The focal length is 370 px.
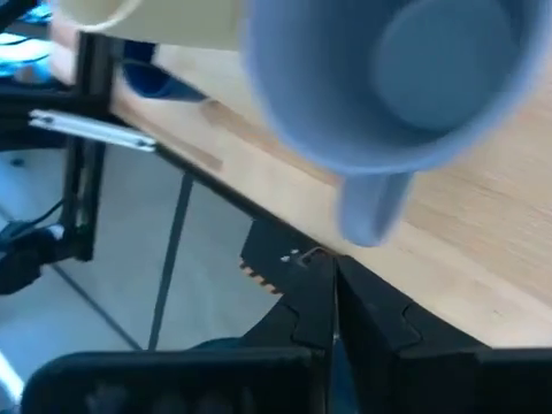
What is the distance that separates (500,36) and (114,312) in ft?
8.522

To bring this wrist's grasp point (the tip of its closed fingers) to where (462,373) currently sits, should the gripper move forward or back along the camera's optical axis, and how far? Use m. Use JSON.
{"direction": "back", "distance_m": 0.072}

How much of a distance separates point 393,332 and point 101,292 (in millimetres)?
2689

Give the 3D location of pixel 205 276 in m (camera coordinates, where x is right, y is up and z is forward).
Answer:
(-0.332, -0.331, 1.818)

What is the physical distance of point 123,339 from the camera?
2390 millimetres

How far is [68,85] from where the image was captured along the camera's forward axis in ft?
1.992

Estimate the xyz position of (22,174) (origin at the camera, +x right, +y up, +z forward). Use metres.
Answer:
(-1.702, 0.221, 2.650)

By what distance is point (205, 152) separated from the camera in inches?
19.34

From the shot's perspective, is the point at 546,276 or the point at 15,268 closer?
the point at 546,276

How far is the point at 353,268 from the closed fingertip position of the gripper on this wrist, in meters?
0.017

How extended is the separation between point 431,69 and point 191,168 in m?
0.386

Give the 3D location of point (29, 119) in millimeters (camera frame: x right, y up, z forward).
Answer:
(-328, 118, 524)

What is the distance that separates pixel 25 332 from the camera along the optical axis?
3.359 meters

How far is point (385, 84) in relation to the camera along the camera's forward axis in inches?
7.41

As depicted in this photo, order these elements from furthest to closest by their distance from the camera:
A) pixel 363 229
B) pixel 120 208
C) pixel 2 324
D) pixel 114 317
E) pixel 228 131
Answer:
pixel 2 324 → pixel 114 317 → pixel 120 208 → pixel 228 131 → pixel 363 229

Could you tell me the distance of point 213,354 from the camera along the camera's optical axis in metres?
0.037

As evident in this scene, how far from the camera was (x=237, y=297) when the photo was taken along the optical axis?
1.709 meters

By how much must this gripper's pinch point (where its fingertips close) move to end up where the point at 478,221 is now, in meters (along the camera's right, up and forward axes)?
(0.082, 0.011, 0.071)

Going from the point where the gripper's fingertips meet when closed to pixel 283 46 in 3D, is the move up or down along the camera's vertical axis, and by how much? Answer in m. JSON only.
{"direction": "up", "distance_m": 0.075}

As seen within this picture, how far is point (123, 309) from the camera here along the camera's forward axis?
7.627ft

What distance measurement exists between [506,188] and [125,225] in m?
2.192

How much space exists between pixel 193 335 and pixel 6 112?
164.4 centimetres

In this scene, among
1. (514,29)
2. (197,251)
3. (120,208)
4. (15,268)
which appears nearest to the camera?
(514,29)

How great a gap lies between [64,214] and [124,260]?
167.3cm

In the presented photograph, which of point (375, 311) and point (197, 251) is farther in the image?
point (197, 251)

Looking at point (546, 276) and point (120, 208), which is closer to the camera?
point (546, 276)

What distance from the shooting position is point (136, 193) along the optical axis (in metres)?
2.033
